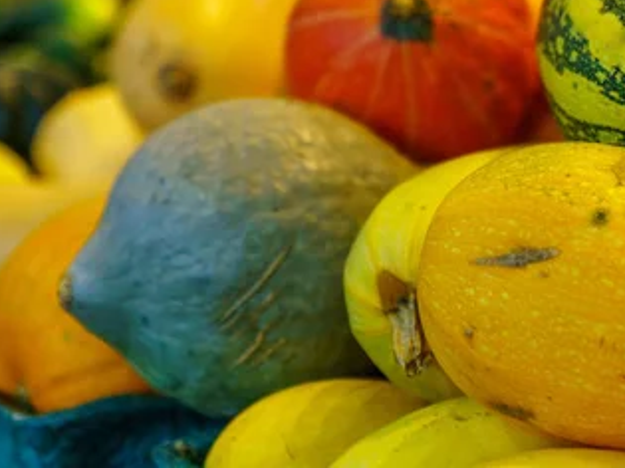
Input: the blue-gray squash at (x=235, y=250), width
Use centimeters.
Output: 16.2 centimetres
